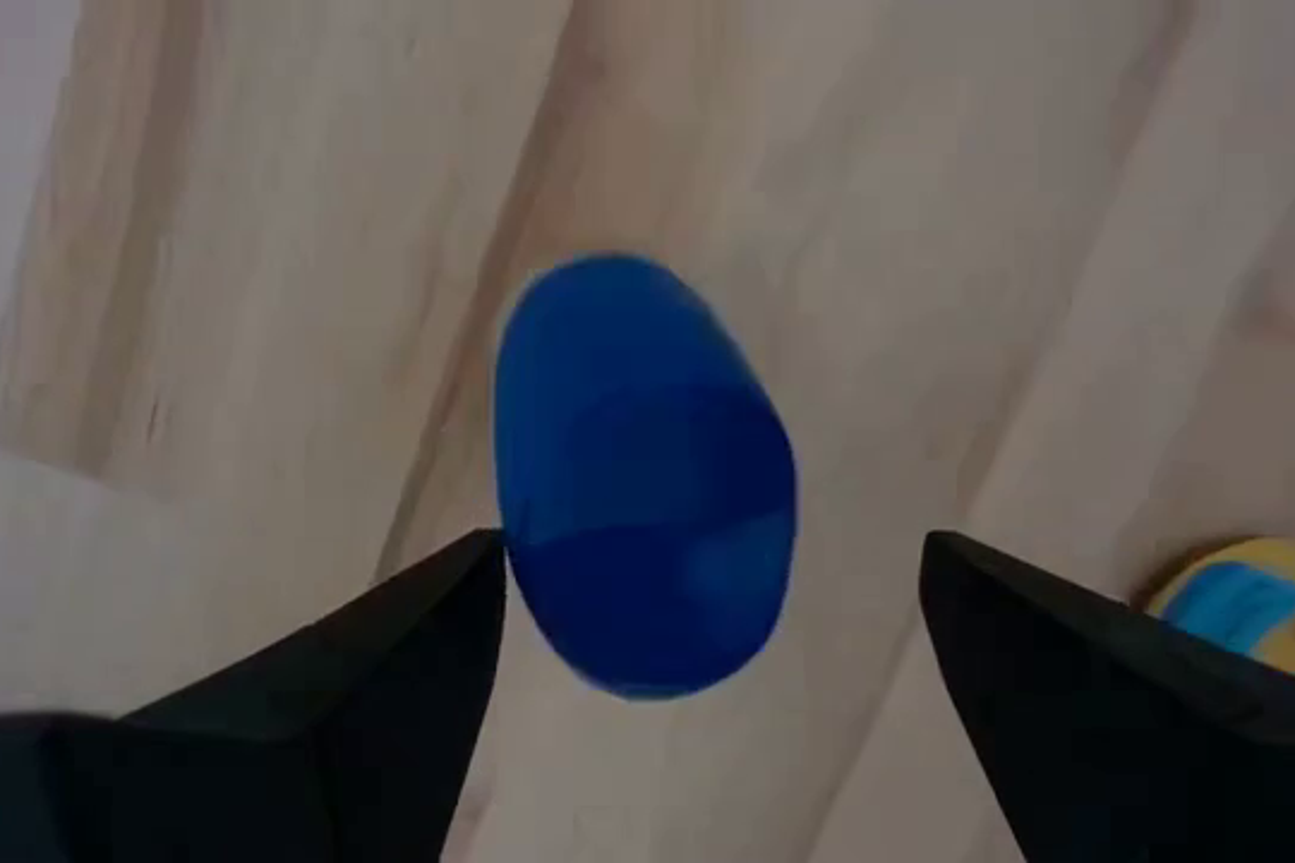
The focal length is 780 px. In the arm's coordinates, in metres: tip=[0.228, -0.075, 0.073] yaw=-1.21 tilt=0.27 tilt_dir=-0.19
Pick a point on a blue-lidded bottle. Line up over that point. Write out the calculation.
Blue-lidded bottle: pixel (648, 475)
Going straight down, the gripper lands at: (726, 575)
Offset right in the picture ≈ -0.012 m
Offset up in the picture ≈ 0.016 m
Picture right, in the arm's axes = (cos(yaw), sin(yaw)) = (cos(-1.21), sin(-1.21)) = (0.353, -0.936)
Picture up, in the arm's axes = (-sin(yaw), cos(yaw)) = (0.936, 0.353)
Move = offset right × picture right + offset up × picture up = -0.012 × (0.353, -0.936) + 0.016 × (0.936, 0.353) = (0.011, 0.017) m
New position = tip + move = (0.228, -0.075) + (0.011, 0.017) = (0.239, -0.058) m
Length of the move = √(0.011² + 0.017²) = 0.02025 m
Lined up before the move (within 0.02 m)? 0.02025 ≥ 0.02, so no
